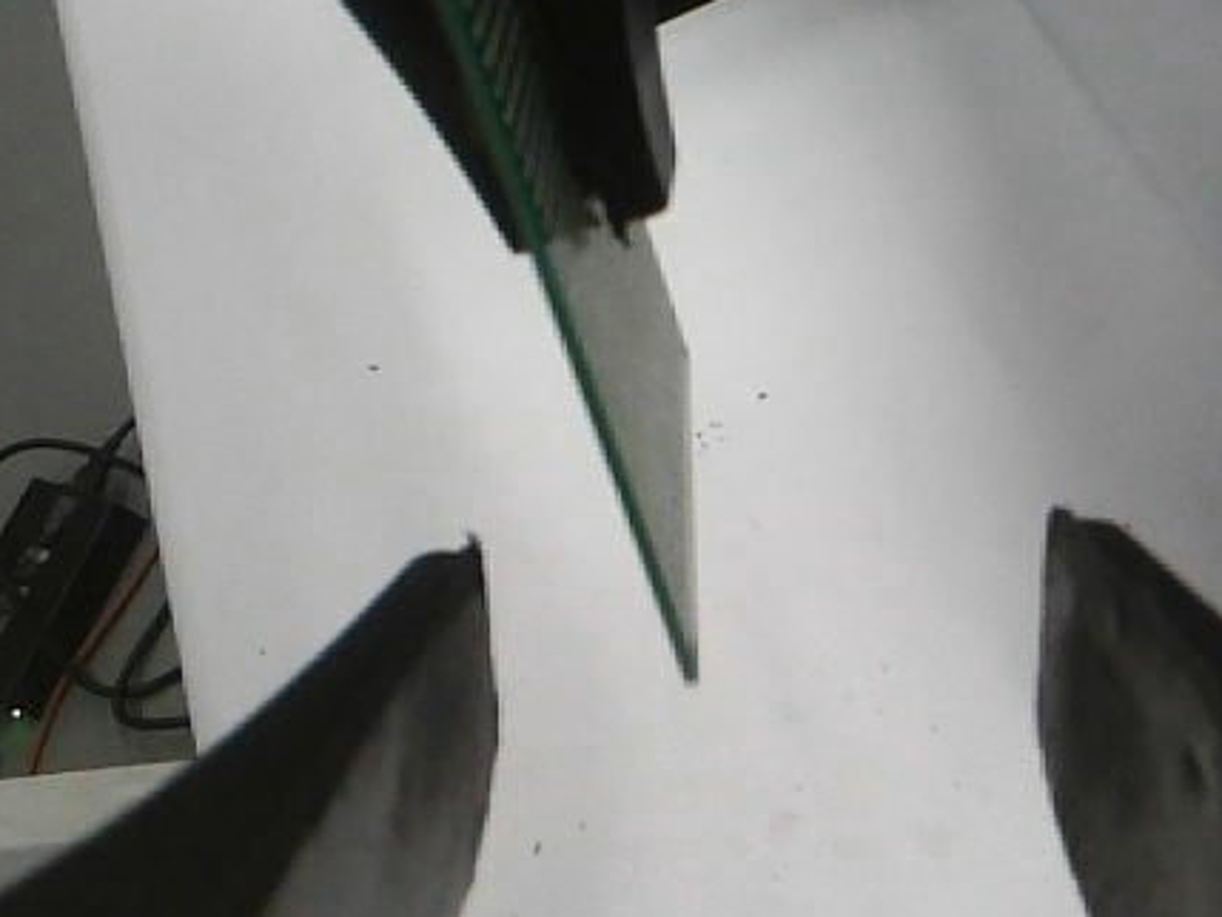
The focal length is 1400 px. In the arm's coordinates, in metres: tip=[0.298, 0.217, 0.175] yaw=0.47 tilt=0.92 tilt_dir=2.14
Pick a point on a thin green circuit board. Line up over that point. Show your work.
Thin green circuit board: at (605, 283)
Spot straight below the gripper: (892, 908)
Offset right in the picture ≈ -0.017 m
Offset up in the picture ≈ 0.039 m
Picture right, in the arm's axes = (cos(yaw), sin(yaw)) = (cos(0.47), sin(0.47)) = (0.892, 0.453)
Picture up, in the arm's axes = (-sin(yaw), cos(yaw)) = (-0.453, 0.892)
Move = offset right · picture right + offset up · picture up = -0.017 · (0.892, 0.453) + 0.039 · (-0.453, 0.892) = (-0.033, 0.027) m
New position = tip + move = (0.298, 0.217) + (-0.033, 0.027) = (0.265, 0.244) m
Distance to move = √((-0.033)² + 0.027²) = 0.043 m
Lined up before moving (within 0.02 m)? 0.043 ≥ 0.02, so no
